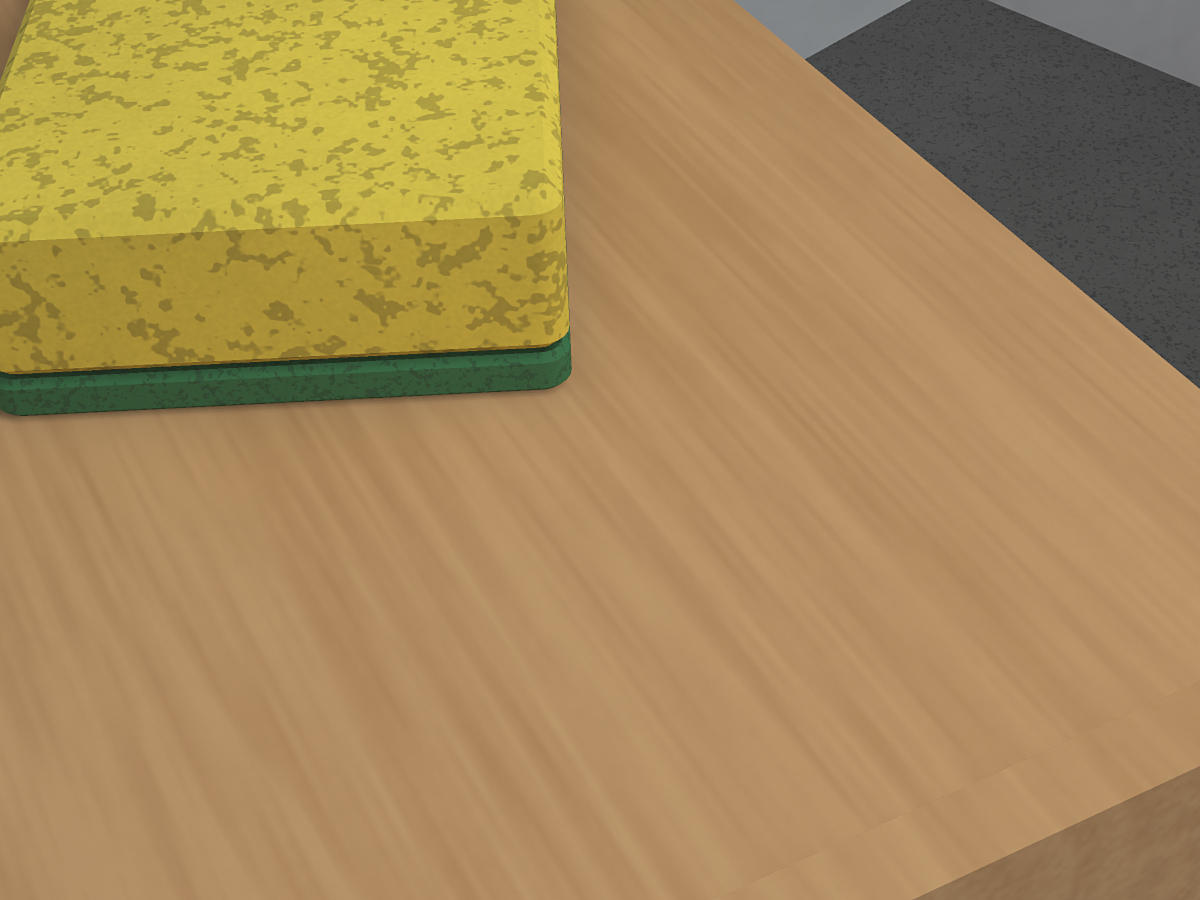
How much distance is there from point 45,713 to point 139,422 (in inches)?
1.92

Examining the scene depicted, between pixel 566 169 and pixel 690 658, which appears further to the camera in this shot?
pixel 566 169

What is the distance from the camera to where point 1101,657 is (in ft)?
0.716

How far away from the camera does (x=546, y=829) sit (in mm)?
203

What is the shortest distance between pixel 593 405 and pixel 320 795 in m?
0.068

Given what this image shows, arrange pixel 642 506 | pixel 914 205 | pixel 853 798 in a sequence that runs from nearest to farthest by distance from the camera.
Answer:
pixel 853 798 → pixel 642 506 → pixel 914 205

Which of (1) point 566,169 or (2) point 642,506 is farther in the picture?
(1) point 566,169

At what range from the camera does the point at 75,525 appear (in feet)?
0.788

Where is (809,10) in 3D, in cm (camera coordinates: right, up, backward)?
(27.8, 58.2, -266.9)

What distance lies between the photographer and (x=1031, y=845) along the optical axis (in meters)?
0.199

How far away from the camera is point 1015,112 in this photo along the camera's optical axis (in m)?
1.043

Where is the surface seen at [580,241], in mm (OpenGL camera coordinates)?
(-3, 29, -281)

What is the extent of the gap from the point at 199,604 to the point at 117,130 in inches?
2.50

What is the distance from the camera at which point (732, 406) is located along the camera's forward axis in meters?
0.253

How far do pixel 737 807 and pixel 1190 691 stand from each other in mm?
51

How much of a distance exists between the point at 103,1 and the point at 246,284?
0.198 ft

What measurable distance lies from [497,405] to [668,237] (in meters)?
0.042

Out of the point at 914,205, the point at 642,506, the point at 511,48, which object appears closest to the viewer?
the point at 642,506

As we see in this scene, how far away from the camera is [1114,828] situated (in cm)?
20.5

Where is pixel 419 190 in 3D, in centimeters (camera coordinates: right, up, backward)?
(-2.1, 3.1, -23.9)

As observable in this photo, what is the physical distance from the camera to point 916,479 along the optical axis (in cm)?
24.1

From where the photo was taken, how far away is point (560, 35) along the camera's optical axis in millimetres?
325

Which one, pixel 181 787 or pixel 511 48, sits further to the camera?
pixel 511 48
